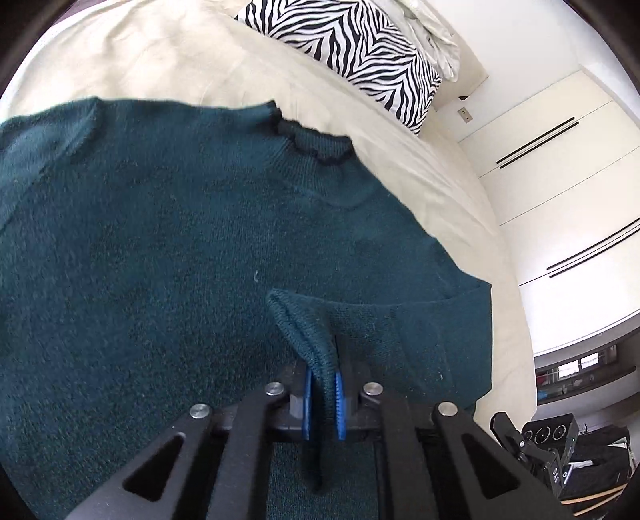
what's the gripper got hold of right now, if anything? a sleeve of the dark teal sweater
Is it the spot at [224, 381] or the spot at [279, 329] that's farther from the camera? the spot at [279, 329]
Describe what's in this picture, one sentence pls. A black gripper pinches part of a dark teal sweater laid out on a bed with a cream sheet, with a zebra-print pillow and white cabinets behind it.
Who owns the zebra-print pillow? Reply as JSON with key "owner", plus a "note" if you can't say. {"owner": null, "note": "can't tell who owns it from a photo"}
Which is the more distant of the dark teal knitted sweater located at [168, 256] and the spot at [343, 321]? the spot at [343, 321]
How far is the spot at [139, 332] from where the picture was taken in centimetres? about 8.9 cm
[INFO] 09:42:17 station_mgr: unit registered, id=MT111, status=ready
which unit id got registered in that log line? The registered unit id is MT111.
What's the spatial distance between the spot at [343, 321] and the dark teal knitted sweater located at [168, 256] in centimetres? about 10.9 cm
